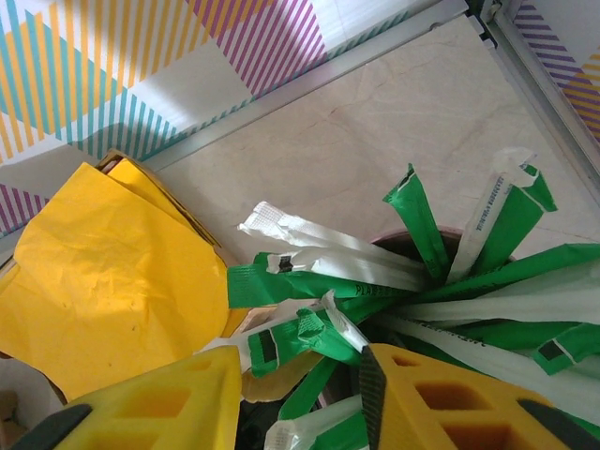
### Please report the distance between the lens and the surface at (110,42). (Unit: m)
0.277 metres

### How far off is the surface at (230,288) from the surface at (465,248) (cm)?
9.9 centimetres

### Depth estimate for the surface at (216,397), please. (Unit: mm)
69 millimetres

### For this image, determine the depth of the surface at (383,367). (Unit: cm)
7.6 centimetres

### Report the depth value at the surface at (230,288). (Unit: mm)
121 millimetres

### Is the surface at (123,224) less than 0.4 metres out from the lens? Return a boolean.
True

